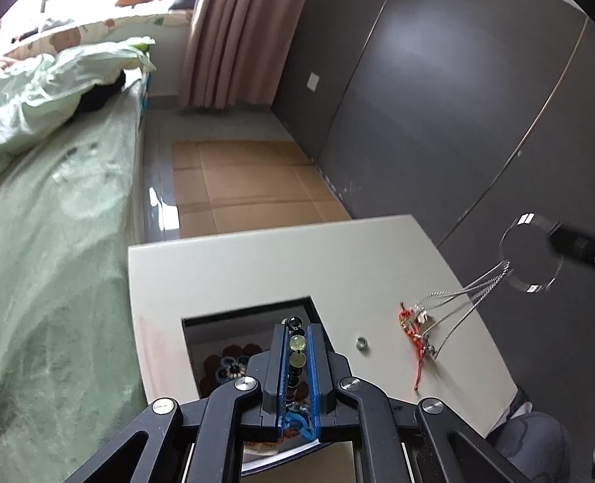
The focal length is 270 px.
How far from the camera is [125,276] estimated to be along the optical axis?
0.24m

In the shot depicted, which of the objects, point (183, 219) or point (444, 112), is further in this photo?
point (183, 219)

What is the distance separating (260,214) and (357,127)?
0.53 meters

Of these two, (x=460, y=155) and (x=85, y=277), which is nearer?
(x=85, y=277)

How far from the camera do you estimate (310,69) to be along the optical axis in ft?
3.91

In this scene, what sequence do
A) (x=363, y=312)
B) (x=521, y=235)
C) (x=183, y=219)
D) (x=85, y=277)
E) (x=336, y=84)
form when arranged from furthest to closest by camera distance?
(x=336, y=84) > (x=183, y=219) > (x=521, y=235) > (x=363, y=312) > (x=85, y=277)

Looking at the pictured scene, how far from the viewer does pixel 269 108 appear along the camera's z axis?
162.6 centimetres

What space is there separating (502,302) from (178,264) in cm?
75.9

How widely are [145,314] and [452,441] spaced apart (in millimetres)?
242

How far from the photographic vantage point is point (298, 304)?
8.15 inches

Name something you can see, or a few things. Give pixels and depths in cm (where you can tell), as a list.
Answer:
- green quilt [34,221]
- silver bangle [528,260]
- open black jewelry box [250,312]: 19.1 cm
- small silver ring [362,343]
- white table [250,260]: 28.5 cm

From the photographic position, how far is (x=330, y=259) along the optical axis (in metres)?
0.32

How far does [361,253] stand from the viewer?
0.34m

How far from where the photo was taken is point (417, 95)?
28.29 inches

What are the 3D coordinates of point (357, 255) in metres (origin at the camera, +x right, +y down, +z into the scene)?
(0.077, 0.018, 0.339)

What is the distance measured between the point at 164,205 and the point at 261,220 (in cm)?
36.1

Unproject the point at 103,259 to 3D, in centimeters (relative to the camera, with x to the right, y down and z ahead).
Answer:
(-20.9, 1.4, 23.3)

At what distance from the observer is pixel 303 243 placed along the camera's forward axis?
324mm
